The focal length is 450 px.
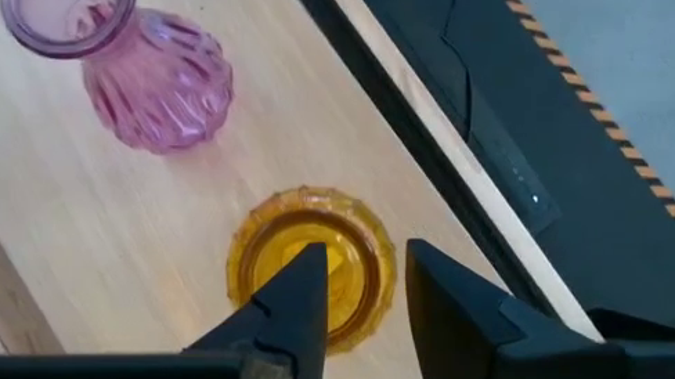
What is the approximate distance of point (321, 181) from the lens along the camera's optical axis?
0.228m

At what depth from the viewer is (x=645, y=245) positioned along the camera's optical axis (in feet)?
3.922

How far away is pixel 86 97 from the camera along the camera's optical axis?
0.754 ft

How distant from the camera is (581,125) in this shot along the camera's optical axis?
1236 millimetres

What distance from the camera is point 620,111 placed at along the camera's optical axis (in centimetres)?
125.9

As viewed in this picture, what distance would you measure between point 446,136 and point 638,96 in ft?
3.868

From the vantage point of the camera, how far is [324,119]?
23.2cm

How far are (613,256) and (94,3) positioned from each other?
1.343 metres

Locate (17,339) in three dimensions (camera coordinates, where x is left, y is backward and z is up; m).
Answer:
(0.259, -0.352, -0.121)

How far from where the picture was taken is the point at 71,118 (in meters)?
0.228

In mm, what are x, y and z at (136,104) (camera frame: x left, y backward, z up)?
(76, -167, 32)

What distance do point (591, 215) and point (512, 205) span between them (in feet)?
1.968

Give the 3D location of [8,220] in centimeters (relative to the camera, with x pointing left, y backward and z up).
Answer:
(16.7, -22.1, -1.6)

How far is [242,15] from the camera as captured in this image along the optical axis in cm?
23.7

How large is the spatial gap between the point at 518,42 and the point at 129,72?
1.300 m

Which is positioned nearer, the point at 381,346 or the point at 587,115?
the point at 381,346

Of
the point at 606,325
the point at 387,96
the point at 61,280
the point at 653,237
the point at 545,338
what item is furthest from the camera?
the point at 653,237

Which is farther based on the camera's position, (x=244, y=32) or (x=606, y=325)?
(x=606, y=325)

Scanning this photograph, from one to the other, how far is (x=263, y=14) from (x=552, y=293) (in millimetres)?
302

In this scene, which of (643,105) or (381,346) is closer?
(381,346)

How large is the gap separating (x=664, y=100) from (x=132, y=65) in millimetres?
1500

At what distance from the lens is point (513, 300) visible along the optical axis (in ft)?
0.245

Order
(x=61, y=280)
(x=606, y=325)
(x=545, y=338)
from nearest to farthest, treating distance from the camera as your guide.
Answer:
(x=545, y=338) < (x=61, y=280) < (x=606, y=325)
